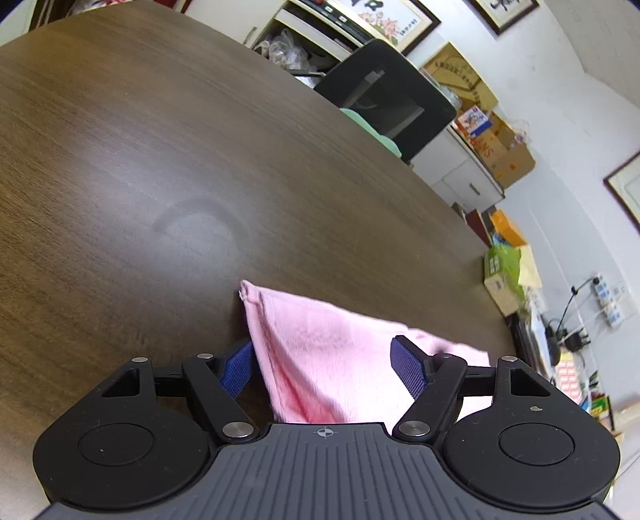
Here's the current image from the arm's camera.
Operator: Estimate depth: the pink towel @ (x=320, y=356). Use centimetres.
Robot: Depth: 18.4 cm.
Operator: how far away is the point at (x=397, y=313) from the camera in this shot
Use centimetres.
Robot: The point at (x=397, y=313) sits about 27.3 cm away.
Operator: Tell me the distance between the point at (x=384, y=204) and the pink towel @ (x=320, y=356). Use centimetres.
Robot: Close to 24.7 cm.
Operator: If I'm looking through this camera, how far away is the point at (x=384, y=204), in centimetres?
Robot: Estimated at 37.3 cm.
Operator: Could you estimate how far the point at (x=338, y=171) is from the camera, in centimetres?
Robot: Approximately 33.6 cm.
Operator: Kindly provide the distance between the point at (x=290, y=290) and the point at (x=338, y=171). Use centimetres.
Robot: The distance is about 19.1 cm.
Operator: Any idea how far the point at (x=321, y=84) is from the point at (x=335, y=431), in centimetres?
Robot: That's roughly 114.8 cm.
Operator: Depth reading at the point at (x=290, y=290), in centimetres?
Robot: That's 20.1 cm.
